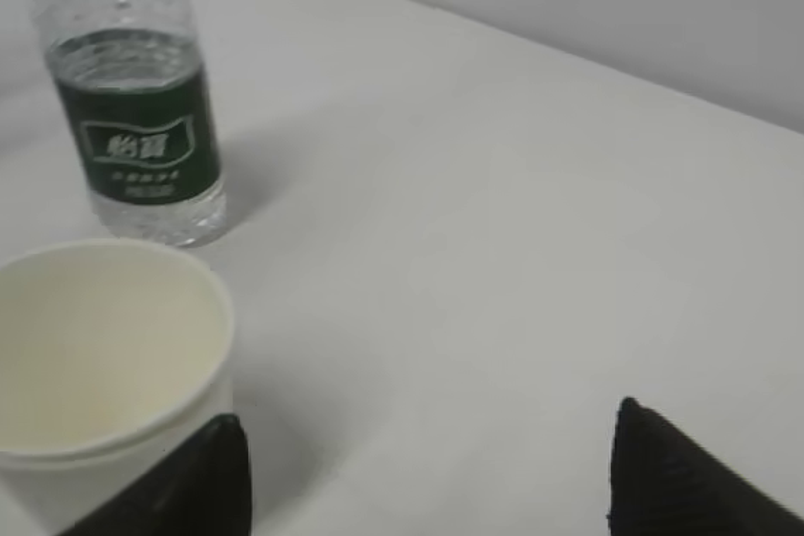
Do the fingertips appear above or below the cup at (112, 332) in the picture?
In the picture, the fingertips are below the cup at (112, 332).
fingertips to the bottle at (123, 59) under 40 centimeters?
Yes.
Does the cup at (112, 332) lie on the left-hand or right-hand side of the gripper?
The cup at (112, 332)? left.
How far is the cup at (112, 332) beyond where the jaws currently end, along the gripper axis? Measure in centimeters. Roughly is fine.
11 centimeters or so.
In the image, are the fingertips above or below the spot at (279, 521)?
The fingertips appear above the spot at (279, 521) in the image.
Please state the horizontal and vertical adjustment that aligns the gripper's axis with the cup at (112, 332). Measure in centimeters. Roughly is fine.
Move the gripper 10 centimeters left and 3 centimeters down.
